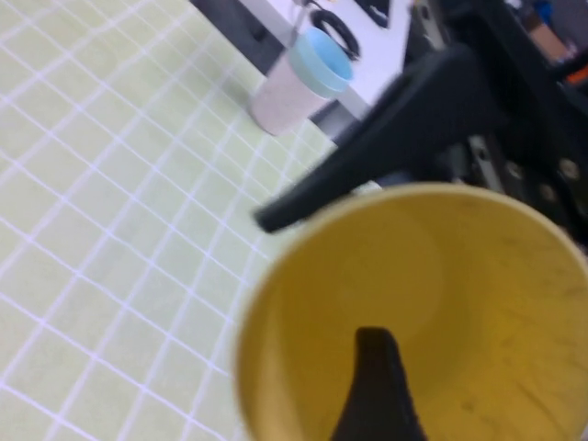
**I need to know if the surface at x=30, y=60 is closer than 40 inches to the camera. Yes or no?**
yes

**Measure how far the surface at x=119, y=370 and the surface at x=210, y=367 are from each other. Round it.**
3 inches

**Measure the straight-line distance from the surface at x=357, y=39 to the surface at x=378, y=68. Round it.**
3 inches

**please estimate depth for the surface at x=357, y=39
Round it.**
44 inches

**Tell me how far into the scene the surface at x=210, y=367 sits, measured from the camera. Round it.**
17 inches

